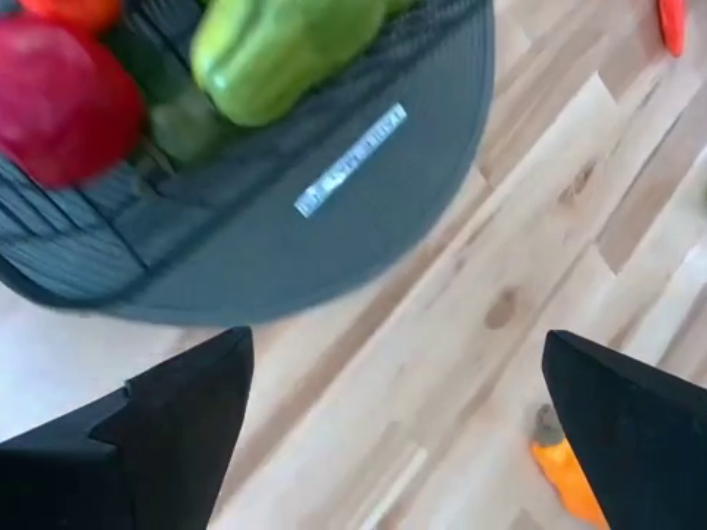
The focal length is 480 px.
Operator: Could you work out how far sideways the hand must move to line up with the red tomato at 39,96?
Robot: 13.5 cm left
Operator: Please tell me how far I should go up or down in the gripper's own frame to center on the red tomato at 39,96.
Robot: 5.6 cm up
Operator: remaining end effector advance to the red tomato at 39,96?
Robot: 9.5 cm
